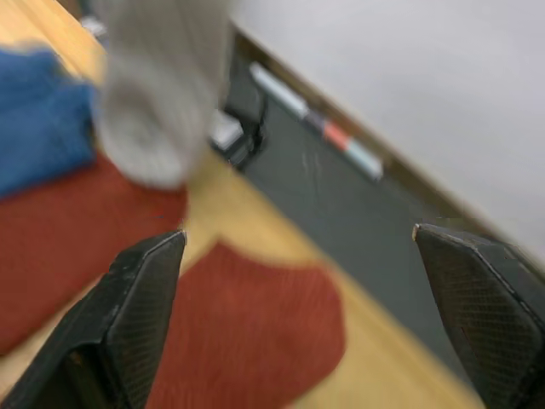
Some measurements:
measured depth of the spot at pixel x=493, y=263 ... 7.1 centimeters
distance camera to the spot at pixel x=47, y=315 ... 16.2 centimeters
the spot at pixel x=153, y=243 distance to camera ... 8.5 centimeters
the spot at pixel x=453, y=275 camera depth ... 8.1 centimeters
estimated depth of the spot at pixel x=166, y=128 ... 19.2 centimeters
